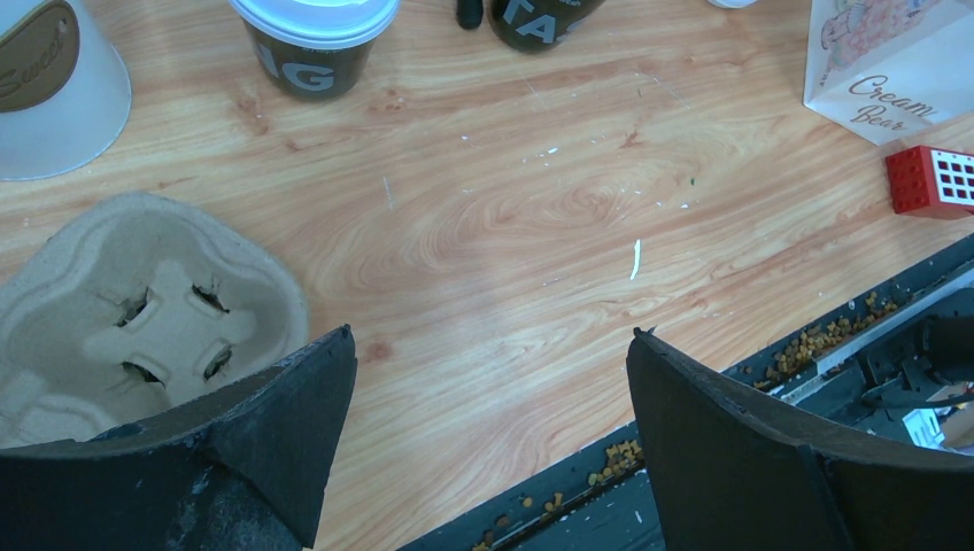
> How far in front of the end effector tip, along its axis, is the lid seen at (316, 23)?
Approximately 15.9 centimetres.
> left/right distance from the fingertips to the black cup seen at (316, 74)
Looks like 10.0 centimetres left.
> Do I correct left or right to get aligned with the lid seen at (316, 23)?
Should be left.
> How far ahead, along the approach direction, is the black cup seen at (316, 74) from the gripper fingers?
It's 18.3 centimetres.
